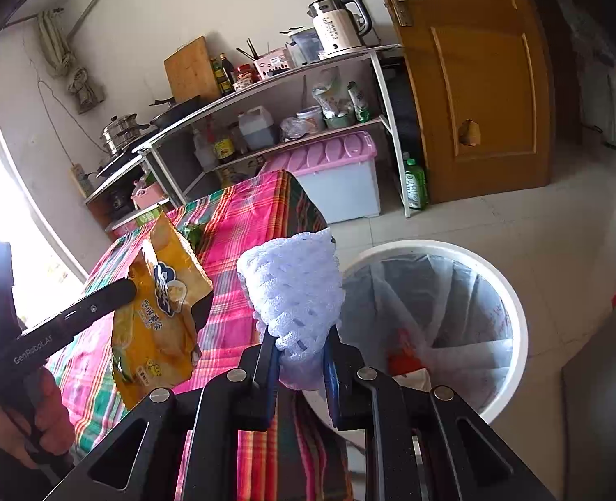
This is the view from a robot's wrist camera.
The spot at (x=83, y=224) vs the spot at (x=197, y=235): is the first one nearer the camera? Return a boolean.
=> false
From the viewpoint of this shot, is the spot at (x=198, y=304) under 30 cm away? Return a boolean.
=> true
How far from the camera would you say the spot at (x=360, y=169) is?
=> roughly 96.2 cm
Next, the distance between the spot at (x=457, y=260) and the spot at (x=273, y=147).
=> roughly 110.3 cm
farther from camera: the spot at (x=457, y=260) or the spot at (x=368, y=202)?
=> the spot at (x=368, y=202)
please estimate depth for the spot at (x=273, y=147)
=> roughly 117.4 cm
